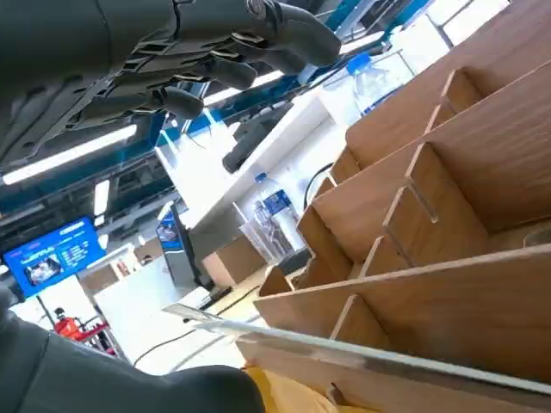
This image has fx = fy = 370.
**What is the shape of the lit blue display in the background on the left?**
Rectangular

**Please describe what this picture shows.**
A tilted indoor view shows a dark robotic hand near a brown wooden organiser with compartments, with clear plastic bottles, a cardboard box and screens in the background under bright ceiling lights.

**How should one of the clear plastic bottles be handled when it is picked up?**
Grip it gently around the middle and keep it upright, so that it is neither crushed nor tipped over.

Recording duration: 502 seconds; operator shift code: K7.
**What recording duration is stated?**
502 seconds

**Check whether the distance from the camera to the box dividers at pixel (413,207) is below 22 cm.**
Yep

